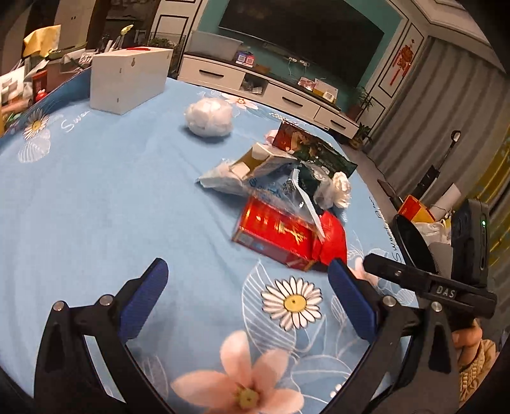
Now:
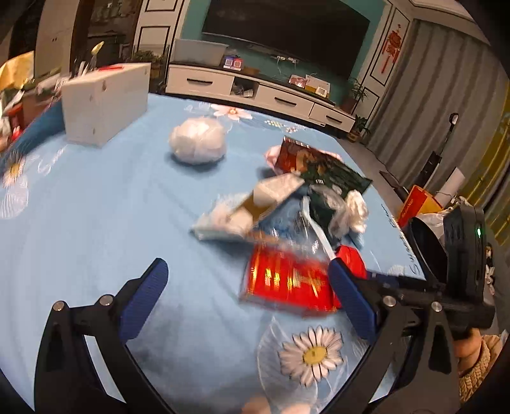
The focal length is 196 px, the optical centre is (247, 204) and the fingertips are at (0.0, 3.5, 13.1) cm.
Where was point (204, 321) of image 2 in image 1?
[199, 253]
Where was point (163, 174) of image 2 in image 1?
[177, 140]
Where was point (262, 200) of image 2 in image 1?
[258, 154]
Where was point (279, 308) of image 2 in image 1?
[265, 253]
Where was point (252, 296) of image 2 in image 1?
[243, 232]
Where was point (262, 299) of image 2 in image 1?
[251, 237]
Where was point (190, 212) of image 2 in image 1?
[197, 170]
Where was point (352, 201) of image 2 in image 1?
[337, 179]
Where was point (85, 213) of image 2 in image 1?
[104, 162]
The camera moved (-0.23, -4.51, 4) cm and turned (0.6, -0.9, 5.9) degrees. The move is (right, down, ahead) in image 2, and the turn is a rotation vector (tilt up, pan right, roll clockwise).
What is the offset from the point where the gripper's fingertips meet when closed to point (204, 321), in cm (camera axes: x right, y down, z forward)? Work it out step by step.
Match in image 1: (199, 253)
Lens distortion: too large to triangulate
Depth ≈ 13.9 cm
Right of the camera ≈ -3.5 cm
Down from the camera ≈ 9.8 cm
From the fingertips = (right, down, depth) − fingertips = (-3.5, 9.8, 13.9) − (0.0, 3.5, 13.1) = (-3.5, 6.3, 0.8) cm
Would the fingertips close on that exact spot? no
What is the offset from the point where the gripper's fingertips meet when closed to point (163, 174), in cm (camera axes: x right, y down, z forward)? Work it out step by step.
Match in image 1: (177, 140)
Lens distortion: too large to triangulate
Depth ≈ 24.9 cm
Right of the camera ≈ -11.4 cm
Down from the camera ≈ -4.1 cm
From the fingertips = (right, down, depth) − fingertips = (-11.4, -4.1, 24.9) − (0.0, 3.5, 13.1) = (-11.4, -7.6, 11.8) cm
Would the fingertips close on that exact spot? no
